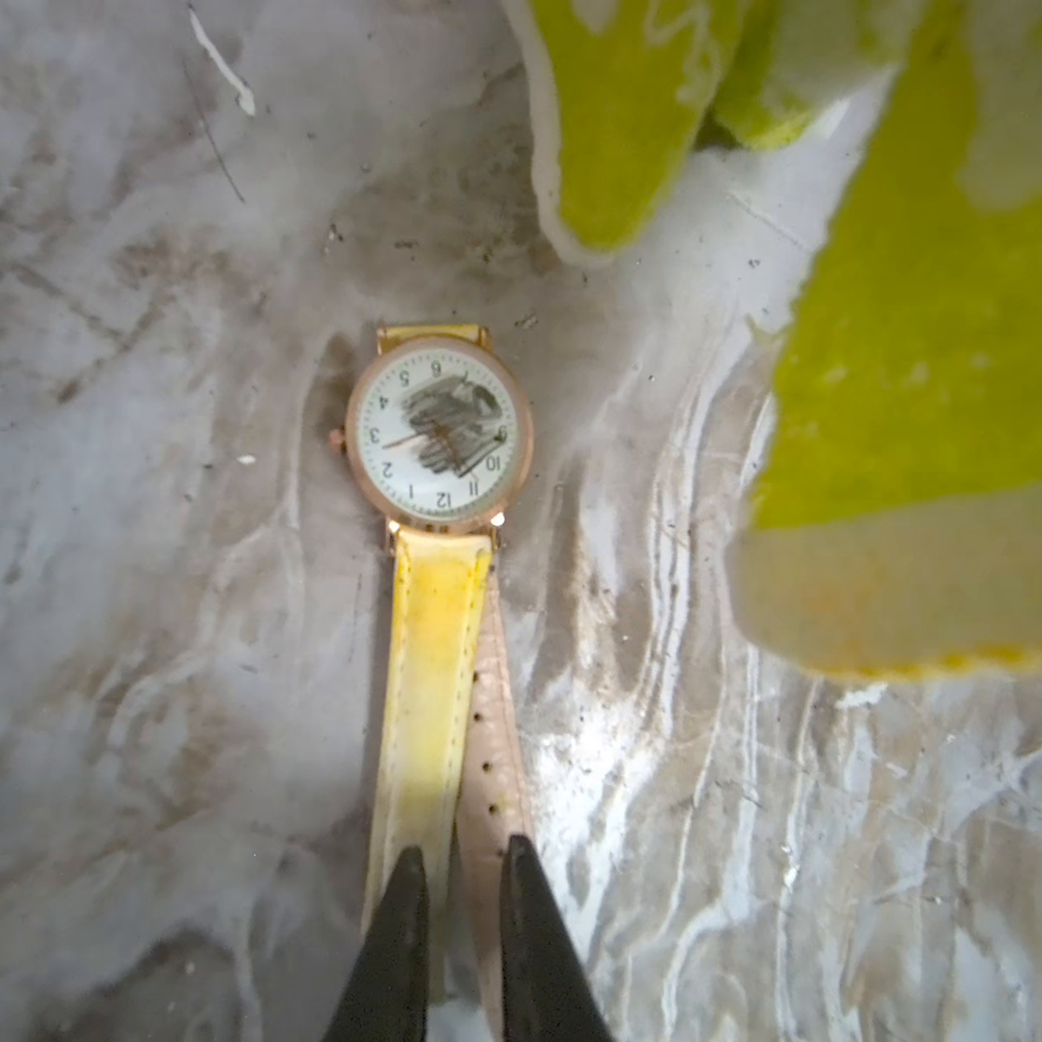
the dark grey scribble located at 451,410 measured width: 1.4 centimetres
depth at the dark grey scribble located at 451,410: 9.7 centimetres
